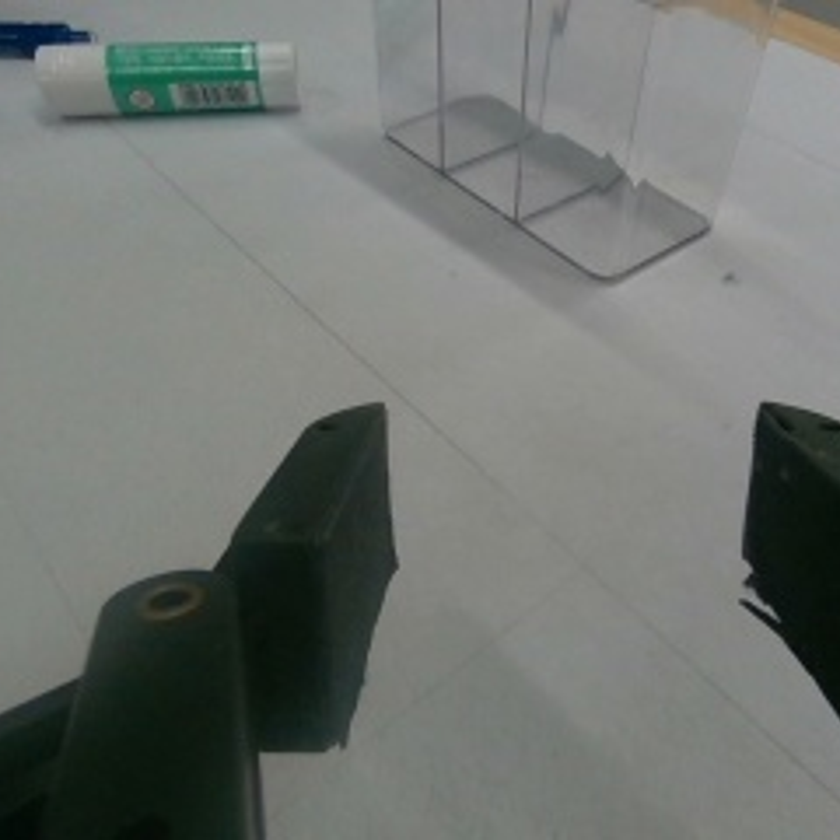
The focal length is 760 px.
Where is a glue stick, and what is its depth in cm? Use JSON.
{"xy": [103, 78], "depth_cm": 28.8}
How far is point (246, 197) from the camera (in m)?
0.27
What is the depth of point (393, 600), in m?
0.17
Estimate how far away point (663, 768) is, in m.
0.14
